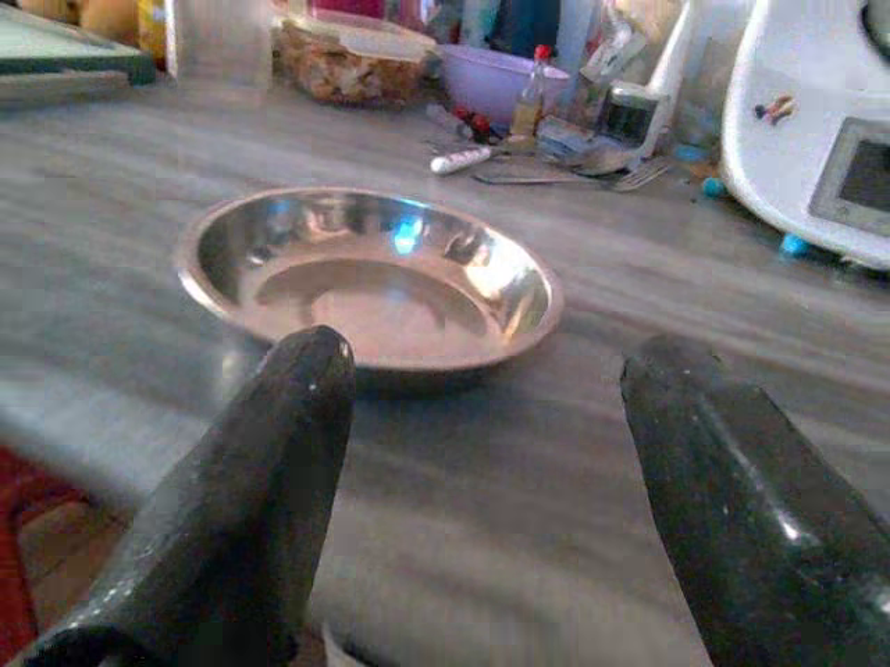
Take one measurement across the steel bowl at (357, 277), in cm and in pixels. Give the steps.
Physical size ≈ 13.1 cm
Opposite edges: (182, 237), (555, 324)
Size in pixels = √((555 - 182)² + (324 - 237)²) = 383 px
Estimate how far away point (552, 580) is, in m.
0.134
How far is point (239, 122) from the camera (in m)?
0.425
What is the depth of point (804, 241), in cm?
39.8
